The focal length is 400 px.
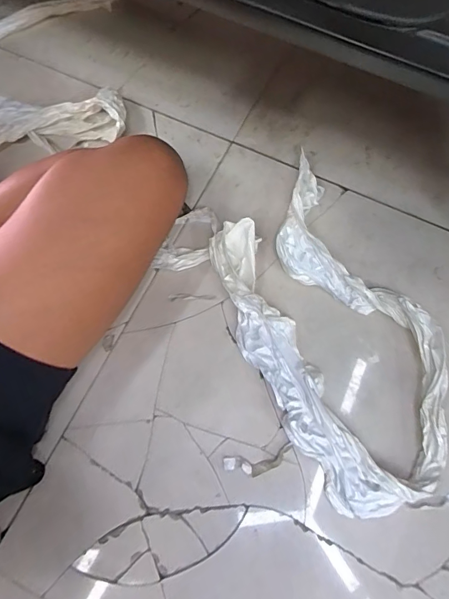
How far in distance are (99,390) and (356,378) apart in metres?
0.329

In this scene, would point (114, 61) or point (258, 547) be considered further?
point (114, 61)

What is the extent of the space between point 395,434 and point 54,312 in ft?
1.357

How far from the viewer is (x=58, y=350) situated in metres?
0.454

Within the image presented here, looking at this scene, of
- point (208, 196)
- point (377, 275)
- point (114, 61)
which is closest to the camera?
point (377, 275)

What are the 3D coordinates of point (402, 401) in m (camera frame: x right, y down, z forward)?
(0.227, 0.126, 0.512)

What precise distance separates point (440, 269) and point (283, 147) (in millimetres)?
294

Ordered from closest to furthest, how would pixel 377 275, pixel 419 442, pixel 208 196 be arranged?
pixel 419 442, pixel 377 275, pixel 208 196

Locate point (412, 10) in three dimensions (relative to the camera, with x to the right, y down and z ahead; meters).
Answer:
(0.101, -0.156, 0.186)

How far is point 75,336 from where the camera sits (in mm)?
455

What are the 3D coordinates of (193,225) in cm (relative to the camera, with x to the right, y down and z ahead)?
(-4.2, -11.1, 59.0)

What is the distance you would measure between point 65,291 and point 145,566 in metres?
0.324

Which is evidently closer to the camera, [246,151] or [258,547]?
[258,547]

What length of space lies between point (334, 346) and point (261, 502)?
0.201 metres

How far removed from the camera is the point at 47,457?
21.99 inches

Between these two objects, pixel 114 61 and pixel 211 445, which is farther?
pixel 114 61

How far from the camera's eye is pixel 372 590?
0.477 meters

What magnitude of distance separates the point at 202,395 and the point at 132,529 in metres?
0.161

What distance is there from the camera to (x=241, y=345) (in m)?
0.539

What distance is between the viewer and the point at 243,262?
557 millimetres

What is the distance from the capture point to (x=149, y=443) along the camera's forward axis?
544 mm

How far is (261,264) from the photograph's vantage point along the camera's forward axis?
56.4 cm

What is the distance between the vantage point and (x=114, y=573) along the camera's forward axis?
0.524m
